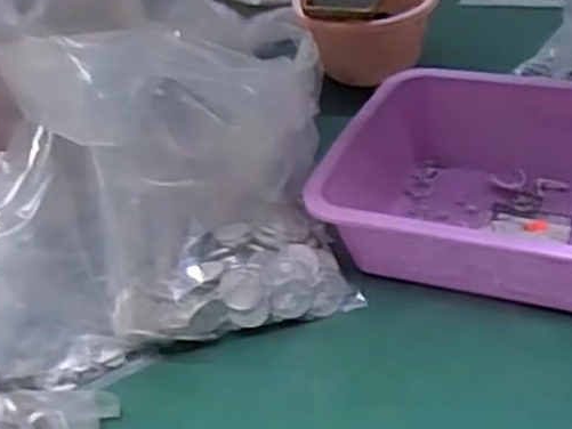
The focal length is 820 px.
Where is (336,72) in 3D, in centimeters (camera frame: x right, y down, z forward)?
(5.2, -14.6, 84.4)

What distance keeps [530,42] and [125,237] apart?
486 mm

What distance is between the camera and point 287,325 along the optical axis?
0.602 m

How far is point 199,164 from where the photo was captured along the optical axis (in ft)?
2.041

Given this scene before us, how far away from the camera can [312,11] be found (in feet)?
2.667

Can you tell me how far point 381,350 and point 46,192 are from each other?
24.9cm

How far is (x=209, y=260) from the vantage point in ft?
1.953

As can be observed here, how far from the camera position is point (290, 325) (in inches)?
23.71

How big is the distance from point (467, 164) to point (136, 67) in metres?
0.363

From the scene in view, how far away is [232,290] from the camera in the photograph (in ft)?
1.886

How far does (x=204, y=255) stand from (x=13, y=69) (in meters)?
0.182

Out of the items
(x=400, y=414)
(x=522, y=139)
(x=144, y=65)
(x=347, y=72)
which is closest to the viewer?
(x=144, y=65)

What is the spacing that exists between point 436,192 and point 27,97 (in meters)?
0.339

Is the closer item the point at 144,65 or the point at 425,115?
the point at 144,65

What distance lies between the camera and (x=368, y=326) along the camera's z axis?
23.31 inches

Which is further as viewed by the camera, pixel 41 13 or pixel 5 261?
pixel 41 13

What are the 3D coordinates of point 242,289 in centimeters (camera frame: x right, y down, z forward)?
(-2.9, 5.1, 57.5)

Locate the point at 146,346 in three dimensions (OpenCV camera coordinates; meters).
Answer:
(-0.097, 0.093, 0.597)

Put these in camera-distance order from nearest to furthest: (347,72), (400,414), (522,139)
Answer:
(400,414) < (522,139) < (347,72)

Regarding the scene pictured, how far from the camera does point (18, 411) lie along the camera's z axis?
53.8cm

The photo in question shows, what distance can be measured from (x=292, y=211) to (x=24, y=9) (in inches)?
15.78

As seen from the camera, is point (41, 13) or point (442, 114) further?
point (41, 13)

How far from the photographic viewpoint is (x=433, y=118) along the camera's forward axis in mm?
728
